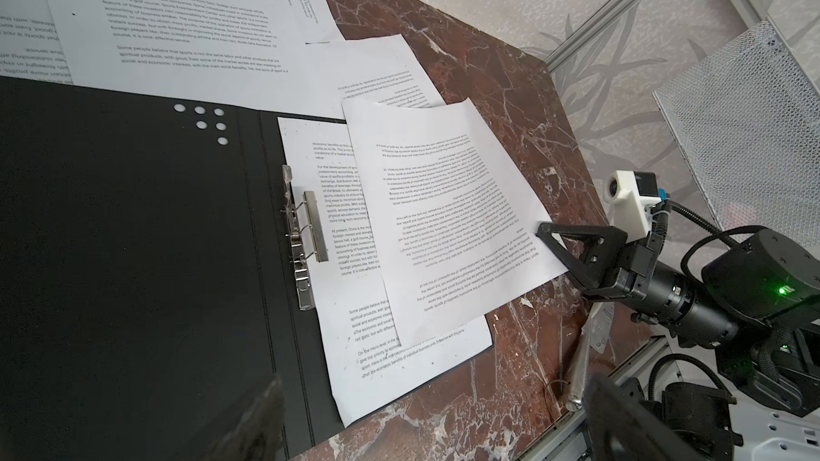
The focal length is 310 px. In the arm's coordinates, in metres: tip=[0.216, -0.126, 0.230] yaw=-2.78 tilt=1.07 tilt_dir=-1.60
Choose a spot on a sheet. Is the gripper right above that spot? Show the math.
Sheet: pixel (455, 209)
Spot straight below the gripper: (279, 391)
Offset right in the image ≈ 0.191 m
Offset up in the image ≈ 0.216 m
Image right, in the arm's axes = (cos(yaw), sin(yaw)) = (cos(-2.78), sin(-2.78)) = (-0.935, -0.354)
Image up, in the arm's axes = (-sin(yaw), cos(yaw)) = (0.354, -0.935)
Move = offset right · image right + offset up · image up = 0.191 · (-0.935, -0.354) + 0.216 · (0.354, -0.935) = (-0.102, -0.270) m
New position = tip + move = (0.216, -0.126) + (-0.102, -0.270) = (0.114, -0.396) m
Length of the move = √((-0.102)² + (-0.270)²) = 0.289 m
Lined up (within 0.02 m)? 0.289 ≥ 0.02, so no
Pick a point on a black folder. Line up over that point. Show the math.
Black folder: pixel (150, 311)
Spot straight below the gripper: (279, 391)
Offset right in the image ≈ -0.099 m
Offset up in the image ≈ 0.049 m
Image right, in the arm's axes = (cos(yaw), sin(yaw)) = (cos(-2.78), sin(-2.78)) = (-0.935, -0.354)
Image up, in the arm's axes = (-sin(yaw), cos(yaw)) = (0.354, -0.935)
Move = offset right · image right + offset up · image up = -0.099 · (-0.935, -0.354) + 0.049 · (0.354, -0.935) = (0.110, -0.011) m
New position = tip + move = (0.216, -0.126) + (0.110, -0.011) = (0.326, -0.137) m
Length of the move = √(0.110² + (-0.011)²) = 0.111 m
Already lined up (within 0.02 m)? 0.111 ≥ 0.02, so no
